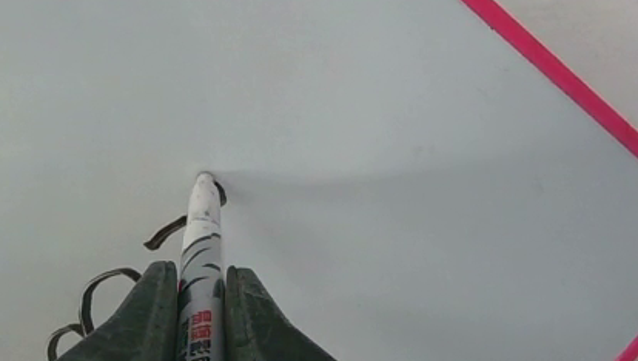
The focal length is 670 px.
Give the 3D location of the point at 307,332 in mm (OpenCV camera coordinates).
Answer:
(-4, 48, 211)

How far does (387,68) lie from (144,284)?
3.98 inches

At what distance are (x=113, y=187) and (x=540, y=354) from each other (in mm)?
153

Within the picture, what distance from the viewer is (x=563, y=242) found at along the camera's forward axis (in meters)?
0.227

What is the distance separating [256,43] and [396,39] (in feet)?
0.130

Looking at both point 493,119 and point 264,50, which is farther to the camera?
point 493,119

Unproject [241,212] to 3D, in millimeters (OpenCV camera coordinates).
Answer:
(-23, 9, 193)

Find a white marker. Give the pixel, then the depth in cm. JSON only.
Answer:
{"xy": [201, 292], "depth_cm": 12.6}

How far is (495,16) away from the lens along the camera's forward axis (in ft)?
0.654

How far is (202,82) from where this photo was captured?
0.180 meters

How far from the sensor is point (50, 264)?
183 mm

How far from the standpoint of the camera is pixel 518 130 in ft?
0.692

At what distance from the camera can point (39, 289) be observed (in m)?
0.184

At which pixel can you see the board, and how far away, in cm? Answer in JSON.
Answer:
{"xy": [28, 60], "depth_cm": 16.5}

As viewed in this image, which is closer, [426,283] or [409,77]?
[409,77]

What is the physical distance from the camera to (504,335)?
23.0cm

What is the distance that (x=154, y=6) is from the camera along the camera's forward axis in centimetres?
17.1

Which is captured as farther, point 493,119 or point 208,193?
point 493,119

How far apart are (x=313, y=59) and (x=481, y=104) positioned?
0.174 ft
